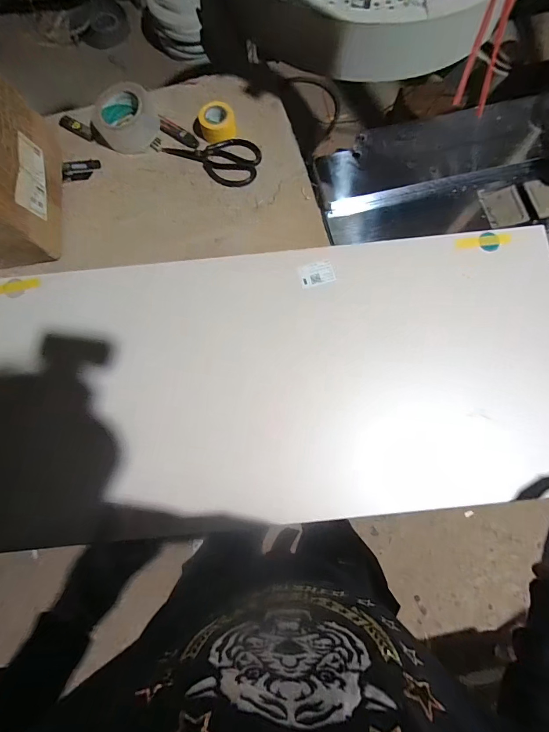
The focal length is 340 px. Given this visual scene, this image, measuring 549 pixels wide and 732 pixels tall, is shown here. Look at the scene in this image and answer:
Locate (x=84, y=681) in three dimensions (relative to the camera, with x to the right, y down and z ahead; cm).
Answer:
(-23.8, 39.4, 42.1)

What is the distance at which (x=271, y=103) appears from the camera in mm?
677

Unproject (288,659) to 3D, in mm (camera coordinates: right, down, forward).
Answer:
(11, 217, 248)

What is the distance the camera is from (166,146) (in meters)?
0.653

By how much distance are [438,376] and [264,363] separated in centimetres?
32.2

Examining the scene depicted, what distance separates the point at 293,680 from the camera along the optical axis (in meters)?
0.230

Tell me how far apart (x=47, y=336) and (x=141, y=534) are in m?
0.353

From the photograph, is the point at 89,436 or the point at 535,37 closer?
the point at 89,436

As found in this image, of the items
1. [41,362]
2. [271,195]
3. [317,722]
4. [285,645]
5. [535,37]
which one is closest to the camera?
[317,722]

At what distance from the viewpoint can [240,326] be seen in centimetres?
61.1

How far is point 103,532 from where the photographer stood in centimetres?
48.8

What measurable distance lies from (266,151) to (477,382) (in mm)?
579

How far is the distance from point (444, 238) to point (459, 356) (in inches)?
8.28

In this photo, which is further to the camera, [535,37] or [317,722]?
[535,37]

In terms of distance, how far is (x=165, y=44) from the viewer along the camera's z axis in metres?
1.798

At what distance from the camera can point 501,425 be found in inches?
22.60

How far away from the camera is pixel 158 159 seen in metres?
0.649

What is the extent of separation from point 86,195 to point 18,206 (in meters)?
0.137

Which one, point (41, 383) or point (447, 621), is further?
point (447, 621)

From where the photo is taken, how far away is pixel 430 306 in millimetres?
614

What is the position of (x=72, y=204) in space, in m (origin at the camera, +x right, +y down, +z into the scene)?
(-0.373, -0.297, 0.621)

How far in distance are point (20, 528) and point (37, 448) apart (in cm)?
13.1

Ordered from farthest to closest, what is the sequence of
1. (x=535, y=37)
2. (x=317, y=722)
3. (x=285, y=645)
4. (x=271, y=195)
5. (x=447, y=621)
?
(x=535, y=37) > (x=447, y=621) > (x=271, y=195) > (x=285, y=645) > (x=317, y=722)
